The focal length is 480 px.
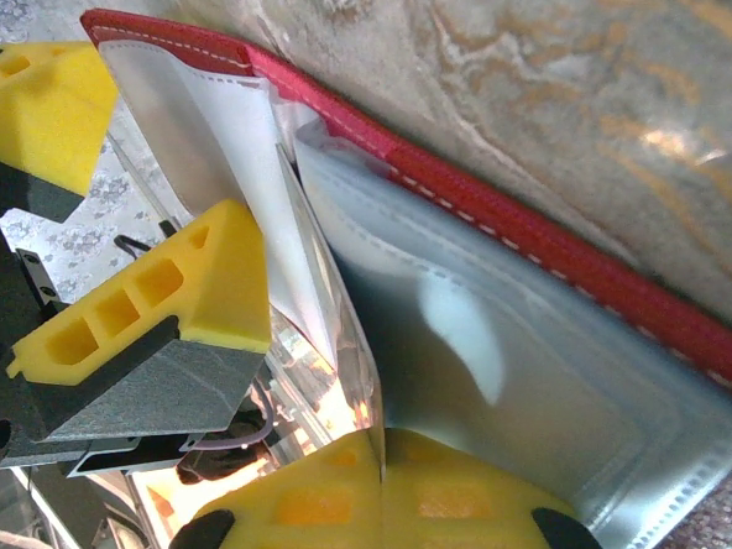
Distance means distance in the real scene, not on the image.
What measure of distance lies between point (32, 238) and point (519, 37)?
2.436ft

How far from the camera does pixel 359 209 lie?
0.206 ft

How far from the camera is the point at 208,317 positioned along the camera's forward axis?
4.52 inches

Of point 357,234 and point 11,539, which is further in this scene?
point 11,539

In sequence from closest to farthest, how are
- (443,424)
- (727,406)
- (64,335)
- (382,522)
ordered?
(727,406) < (382,522) < (443,424) < (64,335)

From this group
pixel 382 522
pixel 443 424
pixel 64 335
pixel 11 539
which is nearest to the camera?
pixel 382 522

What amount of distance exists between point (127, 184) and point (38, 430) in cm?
63.1

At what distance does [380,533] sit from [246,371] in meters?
0.09

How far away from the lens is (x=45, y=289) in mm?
190

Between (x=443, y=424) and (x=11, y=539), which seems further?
(x=11, y=539)

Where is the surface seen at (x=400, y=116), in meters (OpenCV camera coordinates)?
(0.004, -0.020, 0.060)

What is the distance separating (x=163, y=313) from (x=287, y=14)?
7.2 cm

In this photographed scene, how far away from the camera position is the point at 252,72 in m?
0.08

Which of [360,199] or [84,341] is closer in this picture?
[360,199]

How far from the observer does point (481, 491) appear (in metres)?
0.07

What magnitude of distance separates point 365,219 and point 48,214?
0.19m

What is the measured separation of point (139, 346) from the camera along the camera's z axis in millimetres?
108

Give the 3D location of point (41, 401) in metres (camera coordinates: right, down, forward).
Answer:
(-0.070, 0.027, 0.105)

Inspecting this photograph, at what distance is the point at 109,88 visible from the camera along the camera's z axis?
183mm

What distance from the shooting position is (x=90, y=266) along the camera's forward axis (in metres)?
0.70

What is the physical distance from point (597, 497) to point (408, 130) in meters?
0.05

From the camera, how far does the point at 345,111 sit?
0.212ft

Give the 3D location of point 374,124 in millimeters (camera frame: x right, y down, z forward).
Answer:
(1, -19, 62)
